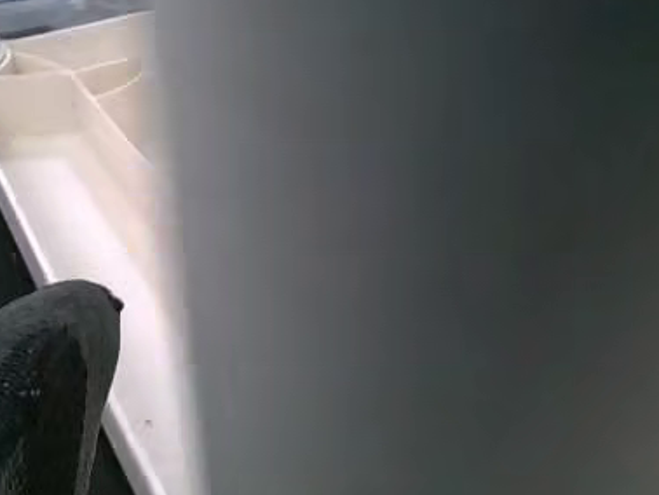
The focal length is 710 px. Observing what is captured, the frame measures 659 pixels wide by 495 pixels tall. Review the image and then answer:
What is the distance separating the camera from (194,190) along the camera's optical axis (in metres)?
0.06

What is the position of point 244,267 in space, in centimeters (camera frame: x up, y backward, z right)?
(-0.2, -5.7, -0.7)

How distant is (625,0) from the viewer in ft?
0.19

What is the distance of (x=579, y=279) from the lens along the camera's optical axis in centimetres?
4.9

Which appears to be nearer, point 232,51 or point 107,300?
point 232,51

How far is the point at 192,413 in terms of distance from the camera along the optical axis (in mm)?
66

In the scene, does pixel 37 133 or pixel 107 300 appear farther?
pixel 37 133

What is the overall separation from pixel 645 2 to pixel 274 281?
37mm

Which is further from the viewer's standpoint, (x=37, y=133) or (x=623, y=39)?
(x=37, y=133)

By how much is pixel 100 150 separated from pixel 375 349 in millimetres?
275

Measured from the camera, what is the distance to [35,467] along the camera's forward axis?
0.07m

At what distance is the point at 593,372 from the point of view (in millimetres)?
53

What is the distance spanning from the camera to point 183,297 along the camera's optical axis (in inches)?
2.53

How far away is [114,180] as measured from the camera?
29.0cm

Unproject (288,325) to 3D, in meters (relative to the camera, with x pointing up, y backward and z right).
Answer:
(-0.006, -0.058, -0.003)

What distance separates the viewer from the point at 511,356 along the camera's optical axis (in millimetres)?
53

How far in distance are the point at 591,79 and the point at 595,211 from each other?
11 millimetres

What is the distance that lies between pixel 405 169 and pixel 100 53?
0.35 meters

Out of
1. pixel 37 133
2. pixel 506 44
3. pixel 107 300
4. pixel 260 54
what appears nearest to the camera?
pixel 506 44

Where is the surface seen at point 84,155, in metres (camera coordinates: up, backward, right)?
(0.041, -0.306, -0.110)

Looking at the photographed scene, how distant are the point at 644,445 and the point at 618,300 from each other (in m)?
0.01

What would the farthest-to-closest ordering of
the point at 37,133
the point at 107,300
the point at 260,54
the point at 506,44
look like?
the point at 37,133
the point at 107,300
the point at 260,54
the point at 506,44
